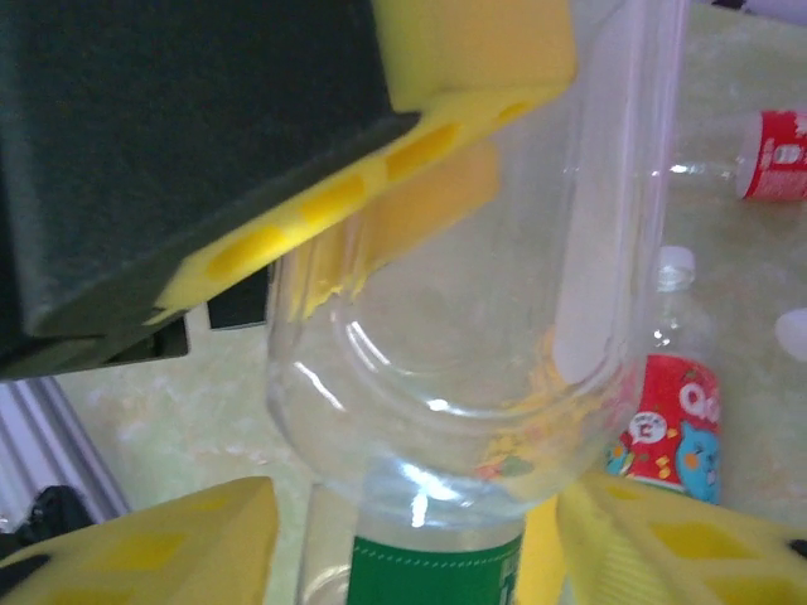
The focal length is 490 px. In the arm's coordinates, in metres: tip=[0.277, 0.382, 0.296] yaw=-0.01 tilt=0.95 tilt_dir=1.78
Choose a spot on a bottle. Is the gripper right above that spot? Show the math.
Bottle: at (668, 448)
Going straight down, the gripper lands at: (541, 539)
Error right in the image ≈ 0.082 m
Error up in the image ≈ 0.043 m
Image right, in the arm's axes = (cos(yaw), sin(yaw)) = (cos(-0.01), sin(-0.01)) = (1.000, -0.010)
Image up, in the arm's axes = (-sin(yaw), cos(yaw)) = (0.010, 1.000)
Move = error right × image right + error up × image up = 0.082 × (1.000, -0.010) + 0.043 × (0.010, 1.000) = (0.082, 0.042) m
Goal = tip + move = (0.277, 0.382) + (0.082, 0.042) = (0.359, 0.424) m
Length of the move = √(0.082² + 0.042²) = 0.092 m
Lined up (within 0.02 m)? 0.092 ≥ 0.02, so no
